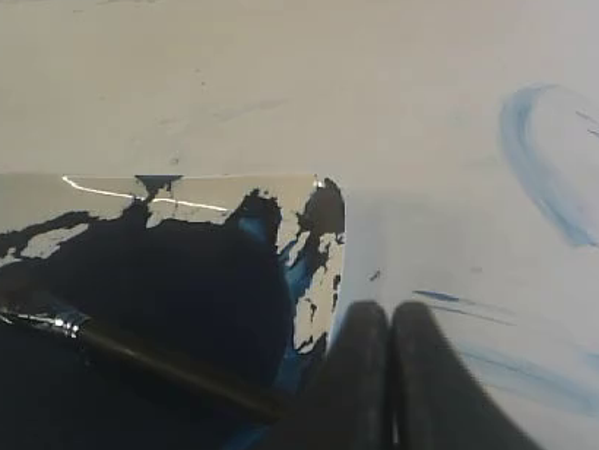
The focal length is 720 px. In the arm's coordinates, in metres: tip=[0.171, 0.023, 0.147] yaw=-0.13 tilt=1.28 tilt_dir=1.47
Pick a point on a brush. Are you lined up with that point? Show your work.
Brush: at (127, 351)
Spot straight below the gripper: below the picture
Error right in the picture ≈ -0.119 m
Error up in the picture ≈ 0.125 m
Picture right, in the arm's axes = (cos(yaw), sin(yaw)) = (cos(-0.13), sin(-0.13)) = (0.992, -0.130)
Picture up, in the arm's axes = (-sin(yaw), cos(yaw)) = (0.130, 0.992)
Move = error right × picture right + error up × picture up = -0.119 × (0.992, -0.130) + 0.125 × (0.130, 0.992) = (-0.102, 0.139) m
New position = tip + move = (0.171, 0.023) + (-0.102, 0.139) = (0.069, 0.162) m
Length of the move = √((-0.102)² + 0.139²) = 0.172 m
Lined up (within 0.02 m)? 0.172 ≥ 0.02, so no
